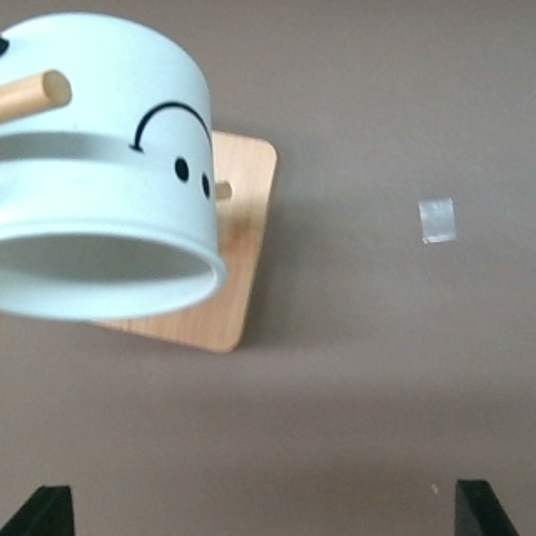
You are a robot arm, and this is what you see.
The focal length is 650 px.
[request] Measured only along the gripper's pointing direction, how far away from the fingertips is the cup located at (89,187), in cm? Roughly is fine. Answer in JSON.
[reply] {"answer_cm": 4}
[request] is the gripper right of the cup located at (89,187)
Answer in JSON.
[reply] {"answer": true}
